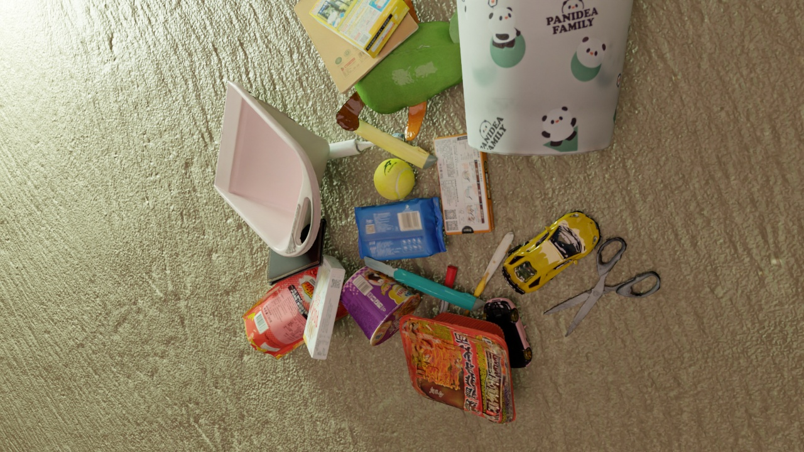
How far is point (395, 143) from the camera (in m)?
0.896
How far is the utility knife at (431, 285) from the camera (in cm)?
92.0
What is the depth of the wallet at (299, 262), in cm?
101.4
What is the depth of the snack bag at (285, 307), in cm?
104.4
